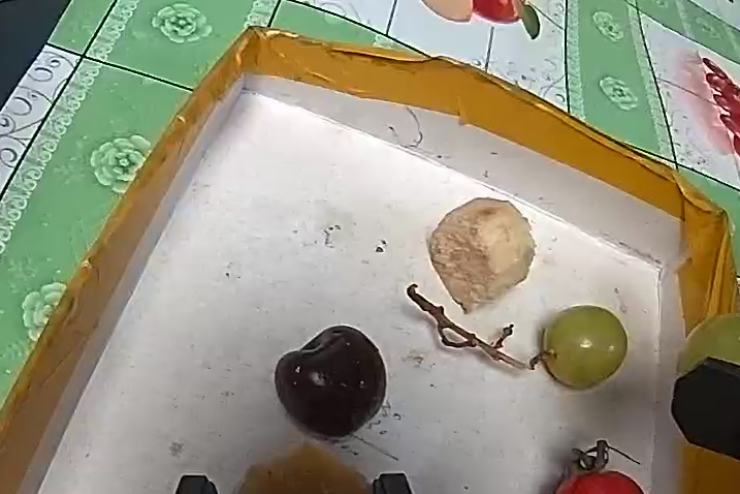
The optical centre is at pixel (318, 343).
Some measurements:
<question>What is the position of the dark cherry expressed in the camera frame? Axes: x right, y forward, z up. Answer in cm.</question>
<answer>(1.0, 16.1, -1.3)</answer>
